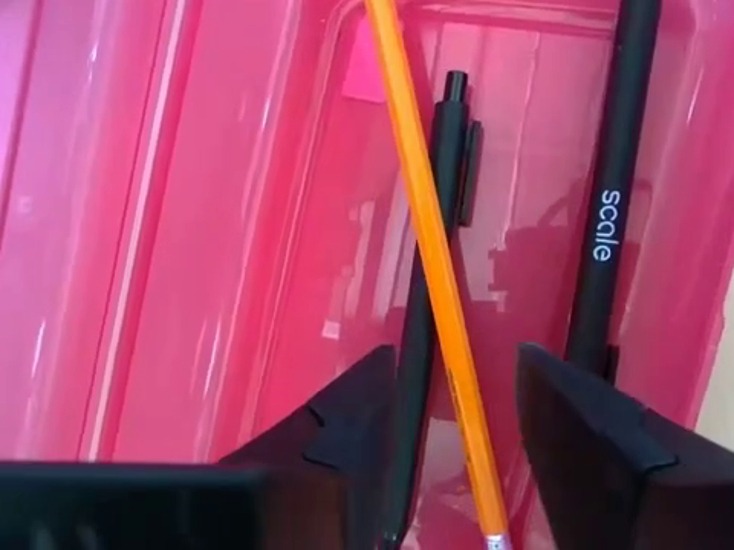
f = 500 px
Which object has the greater depth, point [419, 489] or point [110, 373]?

Point [110, 373], I'd say.

Compute the depth of point [428, 248] in camera coordinates. Use mm.

Around 136 millimetres.

the depth at point [271, 22] (mm)?

Around 171 millimetres.

I want to know how far point [724, 234] is from the camera. Use mm.

The camera is 126 millimetres from point [724, 234].

Point [110, 373] is how far from point [681, 207] (mm)?

About 193 millimetres, straight-line.

If you measured straight from point [428, 248] to point [271, 22] with a ruler, what would you get (mm)?

Roughly 99 millimetres in a straight line.

Need depth of point [681, 207] from the camera. Use mm.

Depth: 129 millimetres.

